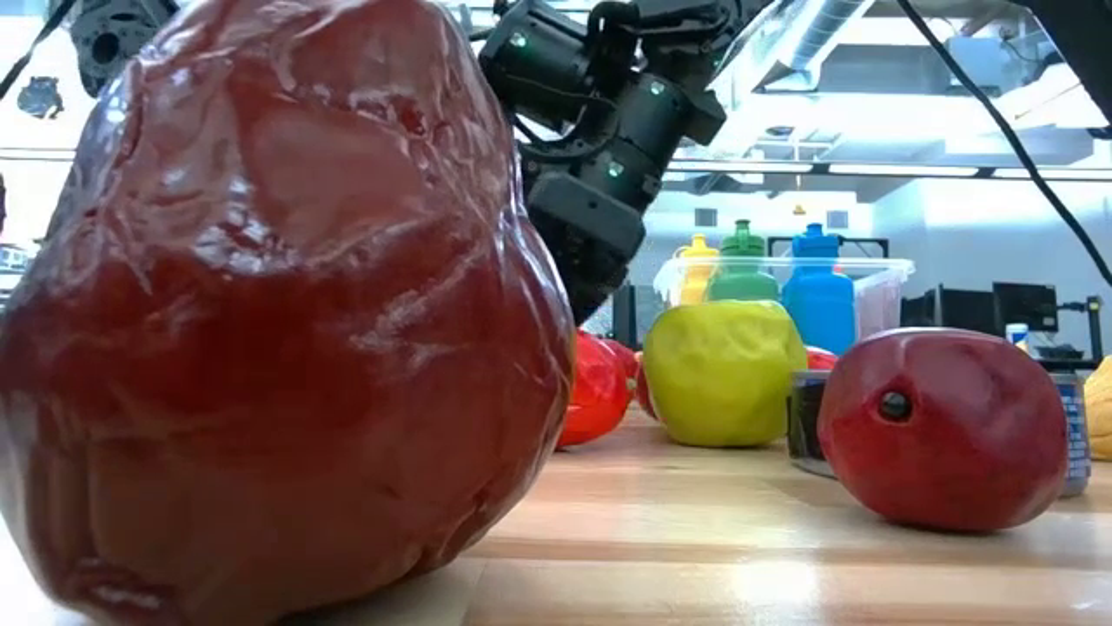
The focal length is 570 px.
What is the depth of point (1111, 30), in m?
0.363
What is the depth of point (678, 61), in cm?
35.2
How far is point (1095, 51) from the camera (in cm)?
37.7
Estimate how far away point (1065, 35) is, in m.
0.387
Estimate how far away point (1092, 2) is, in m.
0.364
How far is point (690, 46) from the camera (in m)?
0.343
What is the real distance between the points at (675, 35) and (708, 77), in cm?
4.7
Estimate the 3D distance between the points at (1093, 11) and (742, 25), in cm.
23.8
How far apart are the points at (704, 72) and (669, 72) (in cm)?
2.2
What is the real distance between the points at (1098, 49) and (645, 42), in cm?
30.1
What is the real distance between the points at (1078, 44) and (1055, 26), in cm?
1.9
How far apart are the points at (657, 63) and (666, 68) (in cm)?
0.7
